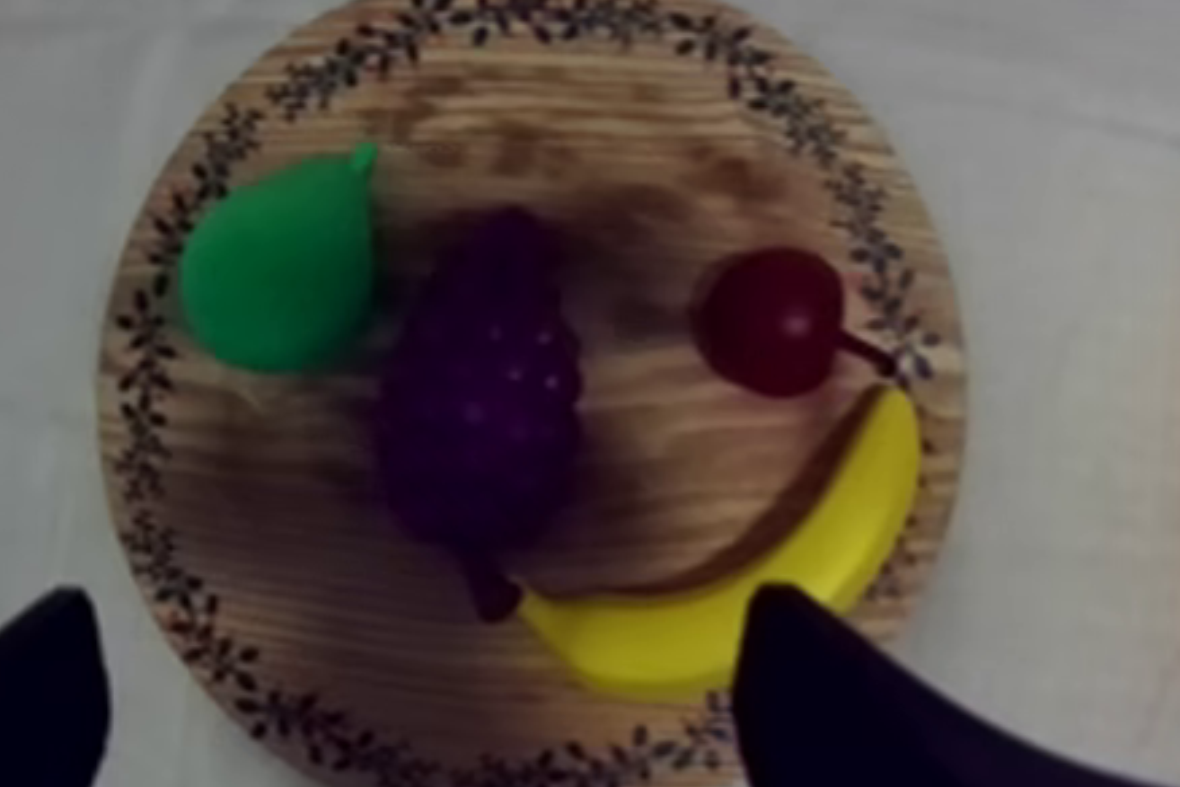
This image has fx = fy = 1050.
the grapes_width - 6.2 centimeters.
the grapes measured length - 12.1 centimeters.
camera range to the grapes - 31.1 centimeters.
